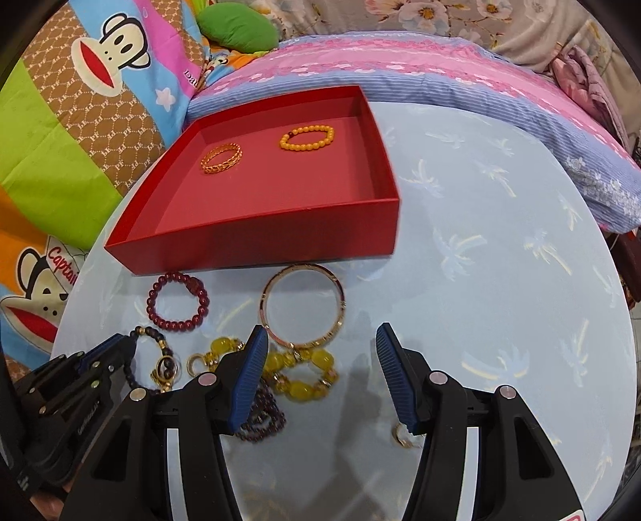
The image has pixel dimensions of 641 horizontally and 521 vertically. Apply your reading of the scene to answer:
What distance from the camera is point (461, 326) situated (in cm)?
13.2

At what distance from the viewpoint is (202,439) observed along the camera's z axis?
48 mm

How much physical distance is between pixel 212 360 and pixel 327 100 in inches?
12.44

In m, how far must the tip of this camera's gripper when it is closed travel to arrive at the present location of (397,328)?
0.045

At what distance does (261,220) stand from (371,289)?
0.262ft

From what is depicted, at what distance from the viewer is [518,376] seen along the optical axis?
0.350 ft

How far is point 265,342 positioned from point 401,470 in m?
0.103

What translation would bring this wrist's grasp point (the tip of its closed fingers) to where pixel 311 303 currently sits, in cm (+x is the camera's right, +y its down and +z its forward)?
(-0.8, -1.5, 2.9)

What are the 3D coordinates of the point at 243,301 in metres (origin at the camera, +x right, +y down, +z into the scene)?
(-0.055, 0.022, 0.166)

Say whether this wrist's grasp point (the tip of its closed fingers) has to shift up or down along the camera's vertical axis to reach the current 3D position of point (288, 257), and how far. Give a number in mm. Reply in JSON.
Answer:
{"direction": "up", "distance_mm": 45}

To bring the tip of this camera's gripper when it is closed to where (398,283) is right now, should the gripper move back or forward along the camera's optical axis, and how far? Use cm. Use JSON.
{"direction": "forward", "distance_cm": 2.6}

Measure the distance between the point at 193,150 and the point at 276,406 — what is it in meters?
0.331

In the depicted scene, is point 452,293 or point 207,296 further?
point 207,296

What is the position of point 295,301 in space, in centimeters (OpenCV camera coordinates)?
(-1.7, 2.1, 16.0)

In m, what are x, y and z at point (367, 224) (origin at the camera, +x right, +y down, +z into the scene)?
(0.026, -0.025, 0.137)

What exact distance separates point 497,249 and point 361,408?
0.148m

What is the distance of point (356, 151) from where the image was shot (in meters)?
0.239

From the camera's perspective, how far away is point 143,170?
1.097 ft

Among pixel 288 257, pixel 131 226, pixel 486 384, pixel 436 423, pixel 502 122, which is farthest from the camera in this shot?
pixel 502 122

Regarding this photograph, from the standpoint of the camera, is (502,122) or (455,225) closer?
(455,225)

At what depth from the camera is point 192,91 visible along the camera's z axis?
411 mm

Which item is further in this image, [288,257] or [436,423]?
[288,257]

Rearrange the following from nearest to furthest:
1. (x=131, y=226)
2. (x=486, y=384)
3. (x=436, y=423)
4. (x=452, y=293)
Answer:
(x=436, y=423) < (x=486, y=384) < (x=452, y=293) < (x=131, y=226)

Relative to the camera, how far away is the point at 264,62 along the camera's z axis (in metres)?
0.522

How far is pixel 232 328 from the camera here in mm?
157

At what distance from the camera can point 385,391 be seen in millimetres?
122

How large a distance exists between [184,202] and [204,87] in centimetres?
47.0
